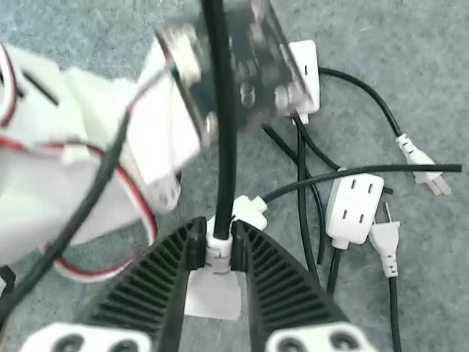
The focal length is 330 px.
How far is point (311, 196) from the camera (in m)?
0.251
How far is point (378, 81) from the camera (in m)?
0.263
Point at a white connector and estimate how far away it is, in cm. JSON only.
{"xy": [383, 234], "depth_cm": 24.0}
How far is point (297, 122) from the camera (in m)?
0.238
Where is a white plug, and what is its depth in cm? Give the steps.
Location: (355, 194)
Opposite edges: (339, 249), (361, 173)
Span in the image = sqrt((361 - 339)^2 + (249 - 173)^2) = 79 px
Actual span ≈ 5.7 cm
Depth = focal length * actual span / span in the image = 330 * 5.7 / 79 = 23.8 cm
